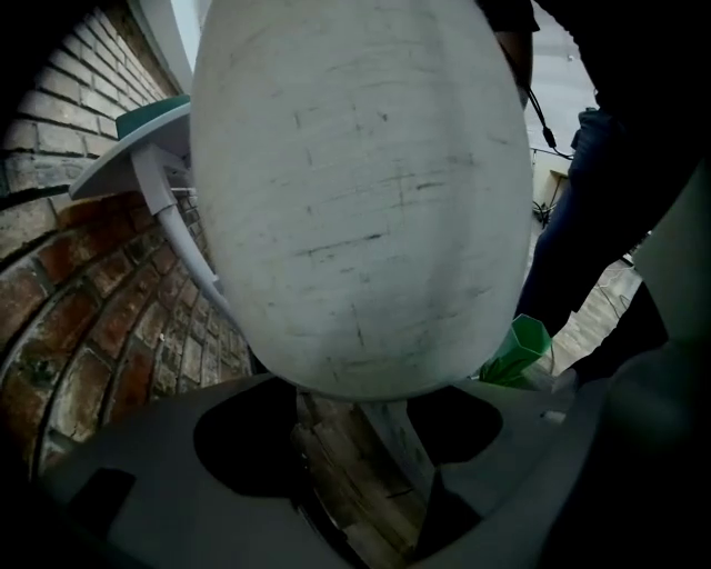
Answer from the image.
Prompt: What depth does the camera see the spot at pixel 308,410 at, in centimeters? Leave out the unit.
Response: 50.6

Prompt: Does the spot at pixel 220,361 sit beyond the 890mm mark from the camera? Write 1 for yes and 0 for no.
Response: 0

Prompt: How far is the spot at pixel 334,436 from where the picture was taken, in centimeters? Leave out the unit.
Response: 43.1

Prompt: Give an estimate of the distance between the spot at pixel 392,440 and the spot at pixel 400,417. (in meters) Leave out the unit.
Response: 0.039

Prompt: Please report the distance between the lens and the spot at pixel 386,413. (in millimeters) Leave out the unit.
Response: 206

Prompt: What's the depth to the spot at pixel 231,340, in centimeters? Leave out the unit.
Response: 49.9

